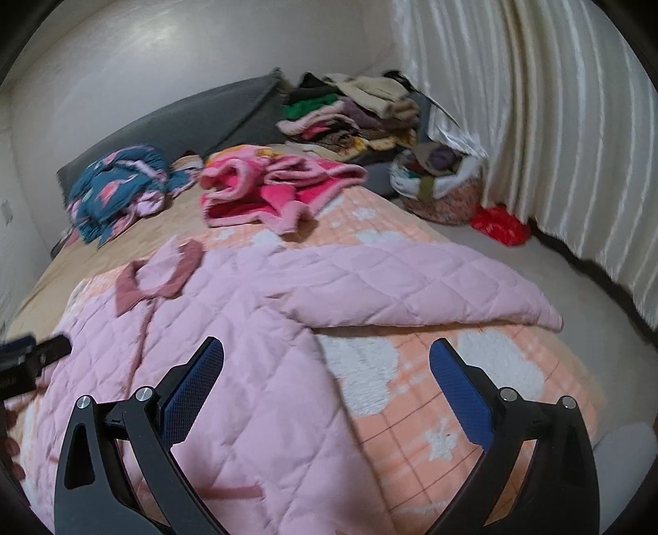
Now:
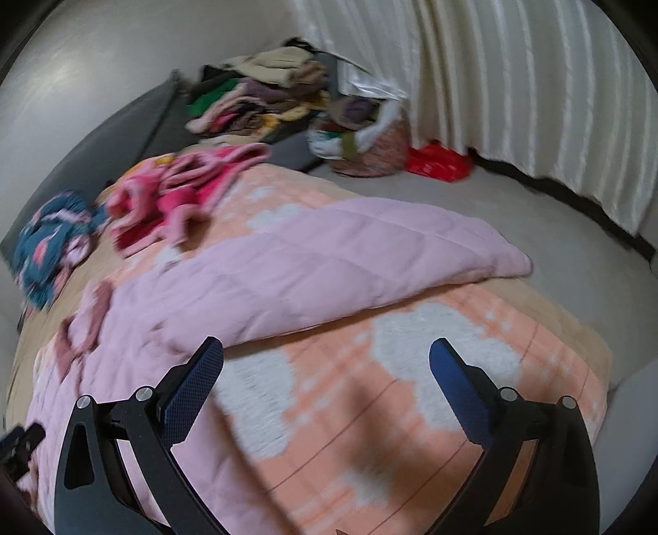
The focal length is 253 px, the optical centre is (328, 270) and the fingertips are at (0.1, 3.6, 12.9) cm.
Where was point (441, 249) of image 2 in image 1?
[508, 295]
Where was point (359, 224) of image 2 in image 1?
[457, 264]
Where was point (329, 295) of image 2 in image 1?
[436, 306]
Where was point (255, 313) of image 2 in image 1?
[383, 305]
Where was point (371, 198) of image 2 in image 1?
[461, 246]
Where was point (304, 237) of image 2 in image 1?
[415, 261]
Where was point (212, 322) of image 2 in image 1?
[347, 303]
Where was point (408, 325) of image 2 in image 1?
[479, 340]
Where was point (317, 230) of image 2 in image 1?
[426, 260]
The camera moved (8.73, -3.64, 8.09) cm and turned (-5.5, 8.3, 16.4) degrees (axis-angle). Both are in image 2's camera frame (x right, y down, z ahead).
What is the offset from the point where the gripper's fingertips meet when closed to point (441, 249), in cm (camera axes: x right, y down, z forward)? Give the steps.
Same point in image 1: (508, 295)
Lens distortion: too large to triangulate
Estimated depth: about 21.4 cm
Right of the camera: about 10.4 cm
Down from the camera: about -1.9 cm
Offset = (right, down, depth) - fingertips = (10.4, -1.9, 21.4) - (0.1, 3.6, 12.9) = (10.3, -5.5, 8.5) cm
Would closing now pinch that exact spot? no
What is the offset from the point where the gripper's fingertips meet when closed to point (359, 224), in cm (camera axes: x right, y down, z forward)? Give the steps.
Same point in image 1: (457, 264)
Lens distortion: too large to triangulate
Estimated depth: about 26.0 cm
Right of the camera = (x - centre x) * depth / focal length = (359 - 328) * 26.0 / 253 = 3.2 cm
Down from the camera = (y - centre y) * depth / focal length = (224 - 270) * 26.0 / 253 = -4.7 cm
Offset = (right, down, depth) - fingertips = (3.2, -4.7, 26.0) - (0.1, 3.6, 12.9) = (3.1, -8.3, 13.1) cm
Would closing now pinch that exact spot? no
